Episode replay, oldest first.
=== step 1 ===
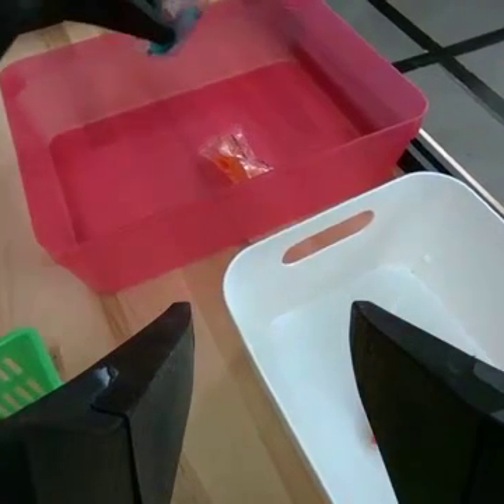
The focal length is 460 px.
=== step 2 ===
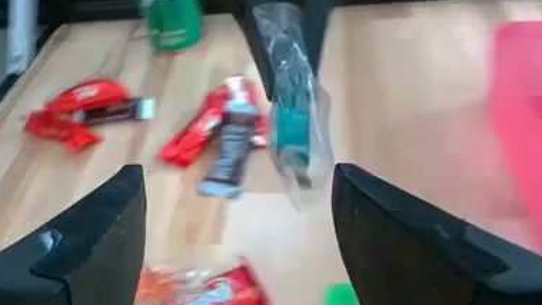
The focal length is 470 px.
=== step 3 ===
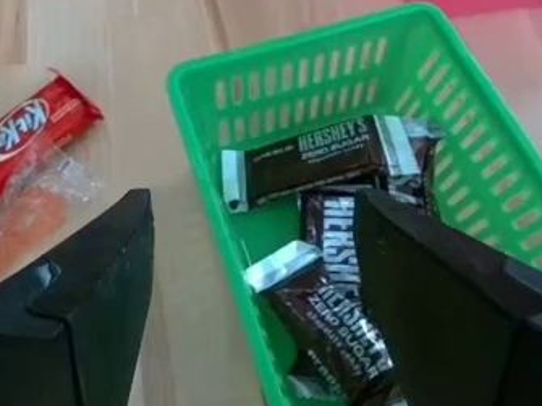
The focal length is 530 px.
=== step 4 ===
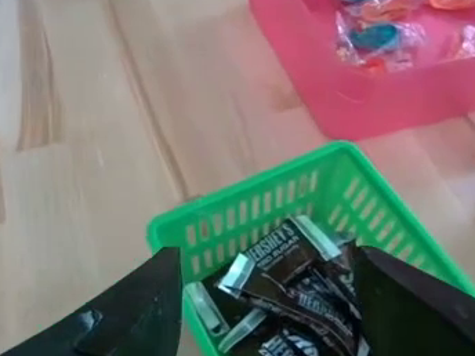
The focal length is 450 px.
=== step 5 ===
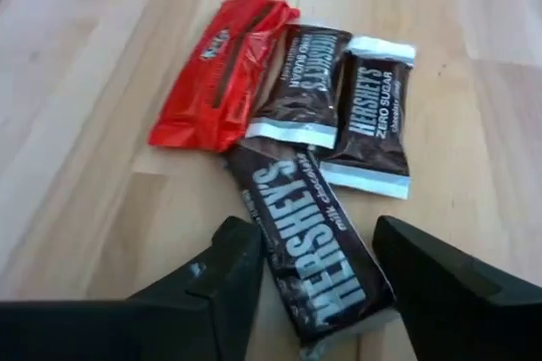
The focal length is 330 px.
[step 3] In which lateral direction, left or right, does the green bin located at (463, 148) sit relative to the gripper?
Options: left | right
right

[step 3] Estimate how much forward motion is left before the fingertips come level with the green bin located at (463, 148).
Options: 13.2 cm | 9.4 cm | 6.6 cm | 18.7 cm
9.4 cm

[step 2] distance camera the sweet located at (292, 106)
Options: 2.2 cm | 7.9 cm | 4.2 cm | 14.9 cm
14.9 cm

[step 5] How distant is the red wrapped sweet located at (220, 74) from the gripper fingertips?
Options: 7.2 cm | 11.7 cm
7.2 cm

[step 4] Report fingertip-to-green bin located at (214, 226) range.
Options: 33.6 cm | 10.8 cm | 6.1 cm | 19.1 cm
10.8 cm

